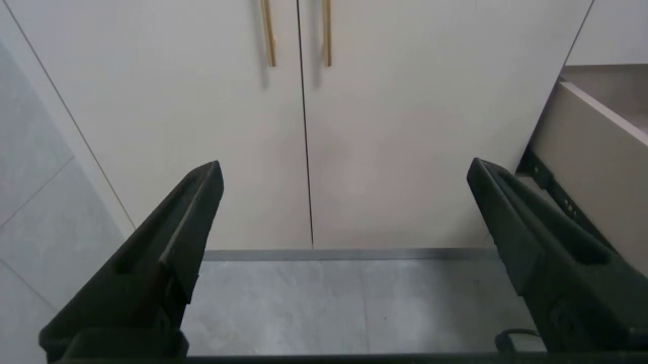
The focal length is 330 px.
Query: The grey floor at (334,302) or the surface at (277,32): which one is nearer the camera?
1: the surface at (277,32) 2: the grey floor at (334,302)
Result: 1
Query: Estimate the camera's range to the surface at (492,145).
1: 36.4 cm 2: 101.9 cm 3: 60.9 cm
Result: 3
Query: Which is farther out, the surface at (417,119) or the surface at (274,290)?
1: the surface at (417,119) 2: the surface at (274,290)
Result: 2
